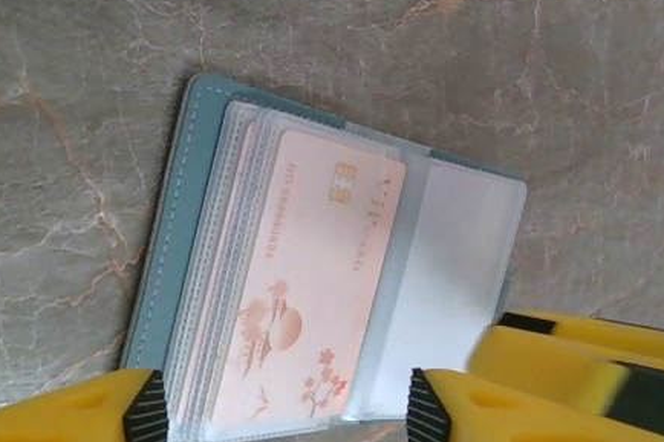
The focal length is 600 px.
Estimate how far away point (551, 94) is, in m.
0.278
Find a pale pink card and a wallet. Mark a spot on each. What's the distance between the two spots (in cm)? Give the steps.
Pale pink card: pixel (328, 214), depth ≈ 17.9 cm
Wallet: pixel (328, 256), depth ≈ 18.2 cm
Gap across the image ≈ 1.3 cm
Depth gap = 18.2 - 17.9 = 0.3 cm
Total distance = sqrt(gap across the image^2 + depth gap^2) = sqrt(1.3^2 + 0.3^2) = 1.3 cm
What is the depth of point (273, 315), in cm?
17.2
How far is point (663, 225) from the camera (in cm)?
39.5
